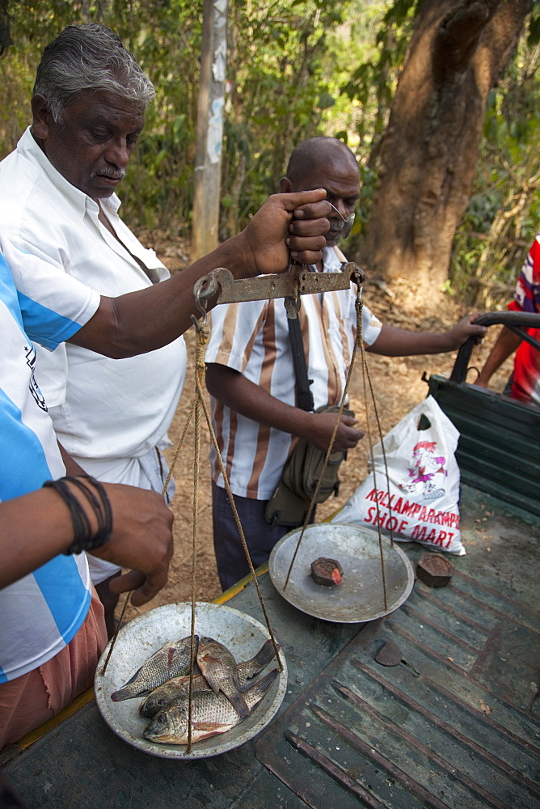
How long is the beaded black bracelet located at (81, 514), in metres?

The actual length of the beaded black bracelet located at (81, 514) is close to 0.08 m.

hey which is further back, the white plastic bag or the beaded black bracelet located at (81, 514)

From the camera's viewpoint, the farther of the white plastic bag and the beaded black bracelet located at (81, 514) is the white plastic bag.

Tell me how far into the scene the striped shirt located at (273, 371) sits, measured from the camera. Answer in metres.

From the lens, the striped shirt located at (273, 371) is about 1.40 m away.

